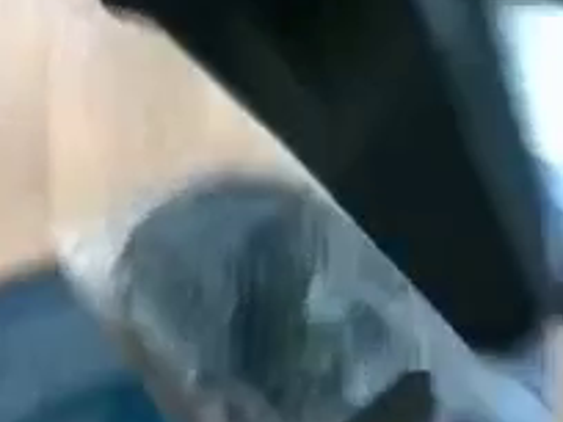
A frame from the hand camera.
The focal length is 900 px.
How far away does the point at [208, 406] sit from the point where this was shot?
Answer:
21.2 cm
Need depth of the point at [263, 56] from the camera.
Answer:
12.4 cm
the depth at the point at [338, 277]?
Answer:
24.7 cm
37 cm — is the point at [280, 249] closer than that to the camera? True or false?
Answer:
True
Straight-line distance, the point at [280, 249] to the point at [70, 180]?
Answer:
6.1 cm
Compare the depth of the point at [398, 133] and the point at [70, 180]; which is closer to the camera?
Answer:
The point at [398, 133]
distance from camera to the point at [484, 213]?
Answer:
9.9 cm
